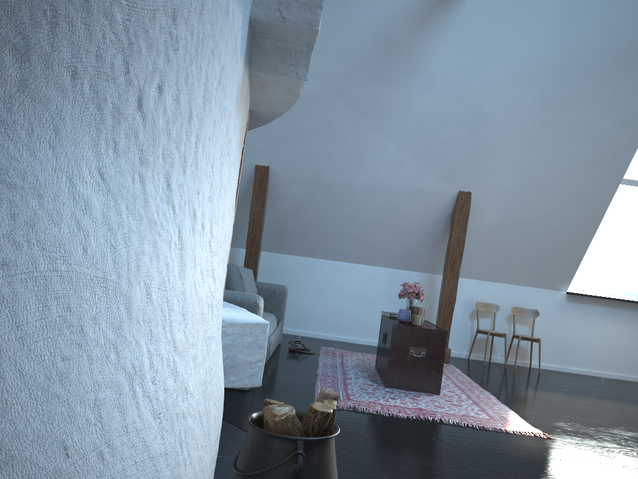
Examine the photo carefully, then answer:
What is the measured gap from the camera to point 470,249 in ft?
21.1

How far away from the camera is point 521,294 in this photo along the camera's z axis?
6671mm

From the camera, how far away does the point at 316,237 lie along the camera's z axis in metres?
6.54

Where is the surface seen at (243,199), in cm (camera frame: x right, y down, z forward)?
(-86, -45, 632)

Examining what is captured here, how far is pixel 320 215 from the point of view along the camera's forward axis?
635 cm

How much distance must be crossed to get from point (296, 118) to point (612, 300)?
437 centimetres

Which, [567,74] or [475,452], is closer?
[475,452]

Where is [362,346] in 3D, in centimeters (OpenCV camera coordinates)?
(51, 125, 647)

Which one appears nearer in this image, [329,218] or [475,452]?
[475,452]

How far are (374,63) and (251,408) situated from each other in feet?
11.4

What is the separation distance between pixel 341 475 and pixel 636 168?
6275 mm

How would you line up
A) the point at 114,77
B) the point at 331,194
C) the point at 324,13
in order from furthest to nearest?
1. the point at 331,194
2. the point at 324,13
3. the point at 114,77

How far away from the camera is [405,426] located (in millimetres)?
3184

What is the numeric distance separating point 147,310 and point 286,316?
19.2 feet

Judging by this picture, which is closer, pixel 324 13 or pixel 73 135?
pixel 73 135

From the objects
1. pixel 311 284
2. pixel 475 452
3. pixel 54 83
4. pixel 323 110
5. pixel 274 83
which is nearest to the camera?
pixel 54 83

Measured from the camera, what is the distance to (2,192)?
0.69 metres

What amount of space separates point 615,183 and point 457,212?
5.34ft

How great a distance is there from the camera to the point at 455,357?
6569 millimetres

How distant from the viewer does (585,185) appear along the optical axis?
577 centimetres

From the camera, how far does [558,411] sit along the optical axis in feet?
13.8

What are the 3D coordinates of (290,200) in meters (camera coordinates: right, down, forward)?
(-0.33, -0.44, 6.26)

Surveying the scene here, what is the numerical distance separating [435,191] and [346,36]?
192 centimetres
